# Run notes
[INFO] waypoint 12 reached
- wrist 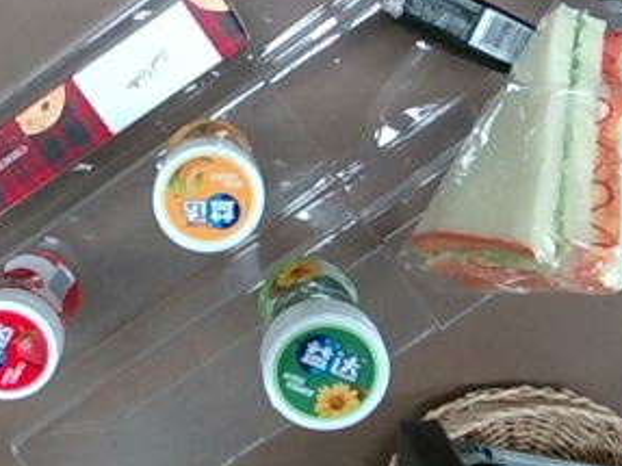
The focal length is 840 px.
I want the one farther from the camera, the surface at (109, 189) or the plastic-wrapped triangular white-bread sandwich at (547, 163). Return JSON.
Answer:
{"answer": "surface at (109, 189)"}
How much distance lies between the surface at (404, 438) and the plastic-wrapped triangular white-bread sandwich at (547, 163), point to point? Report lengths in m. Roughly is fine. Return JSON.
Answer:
{"answer_m": 0.24}
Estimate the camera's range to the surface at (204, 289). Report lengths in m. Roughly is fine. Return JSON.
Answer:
{"answer_m": 0.59}
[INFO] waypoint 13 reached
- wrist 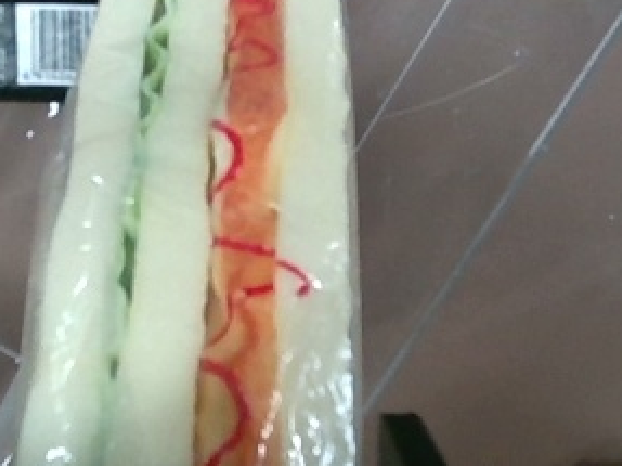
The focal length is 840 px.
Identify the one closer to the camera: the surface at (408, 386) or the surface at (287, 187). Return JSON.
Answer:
{"answer": "surface at (287, 187)"}
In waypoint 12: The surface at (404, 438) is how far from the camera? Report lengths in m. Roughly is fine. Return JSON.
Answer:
{"answer_m": 0.14}
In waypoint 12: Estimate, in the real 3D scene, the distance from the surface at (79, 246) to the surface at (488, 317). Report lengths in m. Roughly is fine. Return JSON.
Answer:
{"answer_m": 0.30}
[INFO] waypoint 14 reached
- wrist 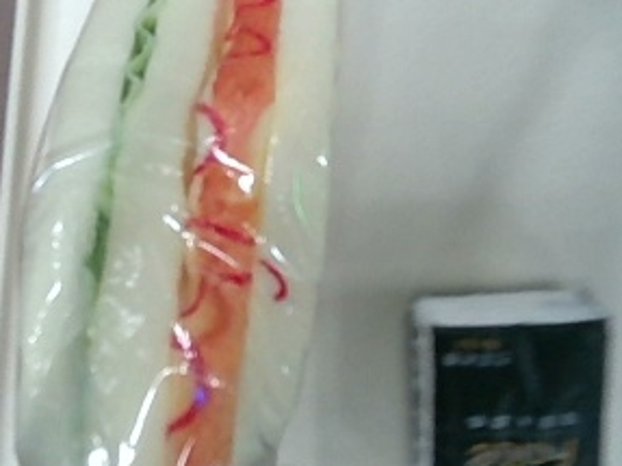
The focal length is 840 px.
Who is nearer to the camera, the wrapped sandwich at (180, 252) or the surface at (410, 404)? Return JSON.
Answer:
{"answer": "wrapped sandwich at (180, 252)"}
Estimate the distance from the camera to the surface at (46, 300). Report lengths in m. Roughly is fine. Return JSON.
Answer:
{"answer_m": 0.13}
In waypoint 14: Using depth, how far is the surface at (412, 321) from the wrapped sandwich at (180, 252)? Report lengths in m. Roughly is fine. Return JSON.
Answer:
{"answer_m": 0.16}
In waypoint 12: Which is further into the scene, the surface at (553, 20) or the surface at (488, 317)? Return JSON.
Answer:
{"answer": "surface at (488, 317)"}
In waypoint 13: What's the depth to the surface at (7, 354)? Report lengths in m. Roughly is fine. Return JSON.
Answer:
{"answer_m": 0.37}
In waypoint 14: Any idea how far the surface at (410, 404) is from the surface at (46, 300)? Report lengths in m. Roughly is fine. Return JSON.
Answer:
{"answer_m": 0.18}
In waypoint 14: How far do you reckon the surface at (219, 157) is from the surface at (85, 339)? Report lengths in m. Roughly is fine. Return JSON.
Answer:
{"answer_m": 0.04}
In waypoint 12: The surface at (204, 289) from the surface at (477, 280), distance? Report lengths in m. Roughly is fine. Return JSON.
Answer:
{"answer_m": 0.23}
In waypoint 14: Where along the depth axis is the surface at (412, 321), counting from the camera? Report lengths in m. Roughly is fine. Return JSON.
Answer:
{"answer_m": 0.28}
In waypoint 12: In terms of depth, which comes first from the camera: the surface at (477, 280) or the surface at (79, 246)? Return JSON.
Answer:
{"answer": "surface at (477, 280)"}
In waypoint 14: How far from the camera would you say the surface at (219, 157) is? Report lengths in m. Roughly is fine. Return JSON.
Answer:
{"answer_m": 0.14}
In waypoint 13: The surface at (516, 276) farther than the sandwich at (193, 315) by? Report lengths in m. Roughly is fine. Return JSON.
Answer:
{"answer_m": 0.24}
